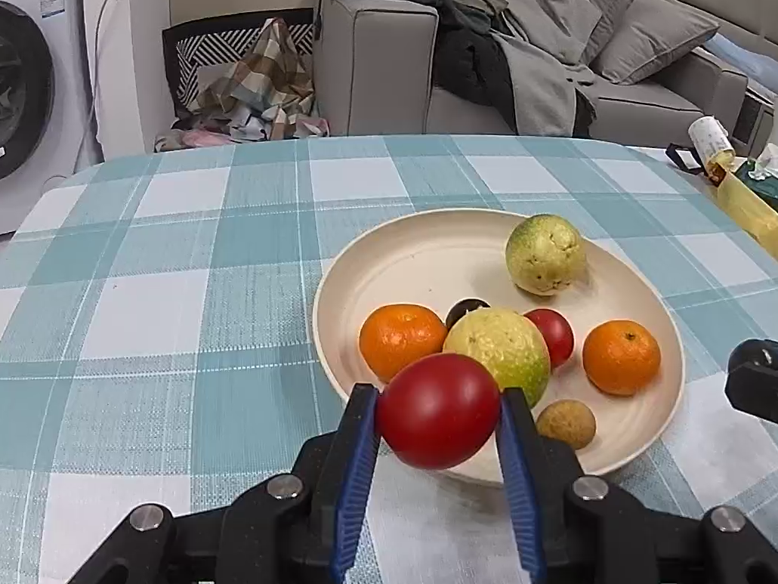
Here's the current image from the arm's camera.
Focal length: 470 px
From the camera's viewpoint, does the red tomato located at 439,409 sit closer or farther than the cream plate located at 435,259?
closer
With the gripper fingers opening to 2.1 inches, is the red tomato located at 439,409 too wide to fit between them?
no
